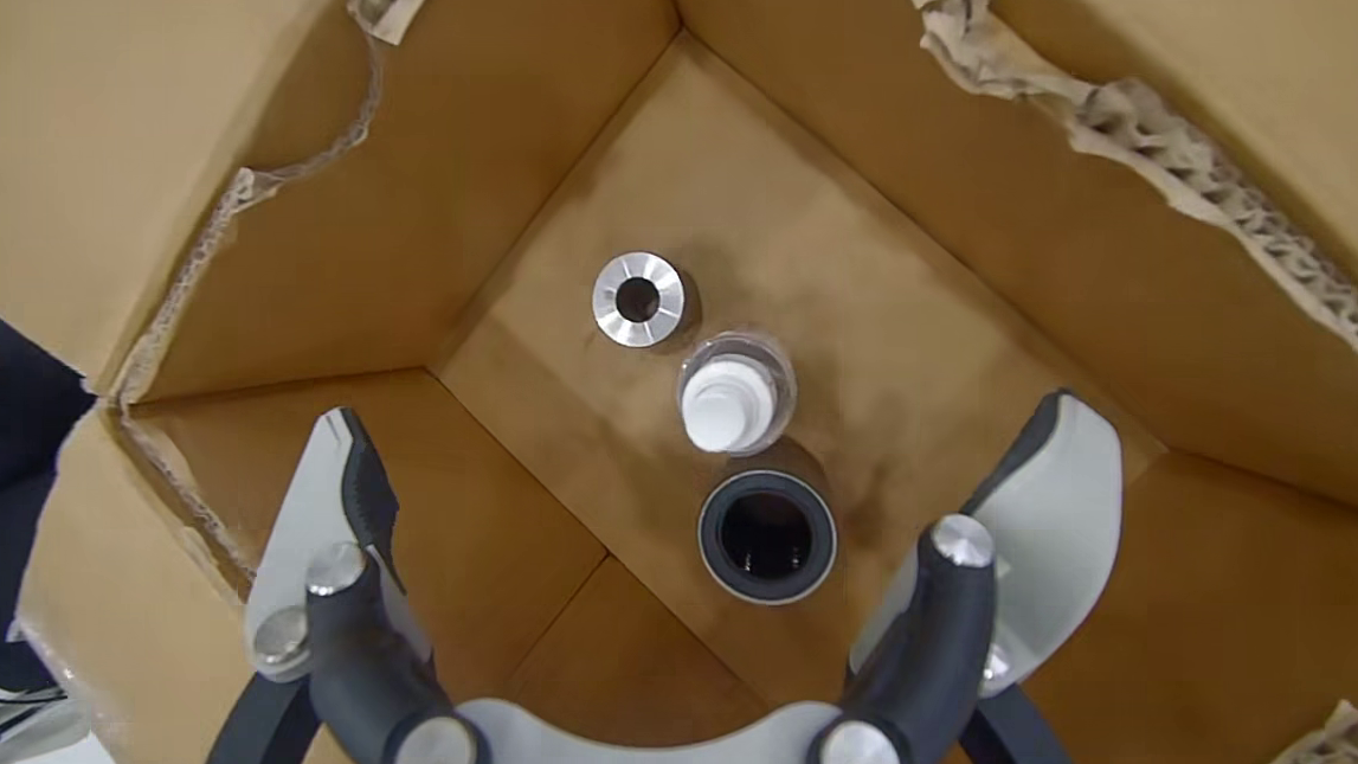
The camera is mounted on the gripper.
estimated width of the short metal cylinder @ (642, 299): 3.9 cm
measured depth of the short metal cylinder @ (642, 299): 23.4 cm
